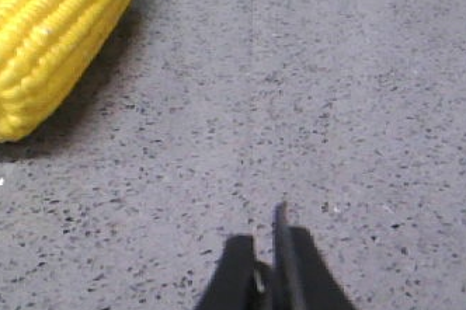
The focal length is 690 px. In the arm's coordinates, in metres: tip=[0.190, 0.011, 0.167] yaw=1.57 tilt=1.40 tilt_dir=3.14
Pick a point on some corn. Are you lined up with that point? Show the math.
Corn: at (30, 34)
Where the gripper would land if lowered straight down: below the image
Offset right in the image ≈ -0.085 m
Offset up in the image ≈ 0.142 m
Image right, in the arm's axes = (cos(yaw), sin(yaw)) = (cos(1.57), sin(1.57)) = (0.001, 1.000)
Image up, in the arm's axes = (-sin(yaw), cos(yaw)) = (-1.000, 0.001)
Move = offset right * image right + offset up * image up = -0.085 * (0.001, 1.000) + 0.142 * (-1.000, 0.001) = (-0.142, -0.085) m
Target = tip + move = (0.190, 0.011) + (-0.142, -0.085) = (0.048, -0.074) m
Distance to move = sqrt((-0.142)^2 + (-0.085)^2) = 0.165 m
Lined up (within 0.02 m)? 0.165 >= 0.02, so no
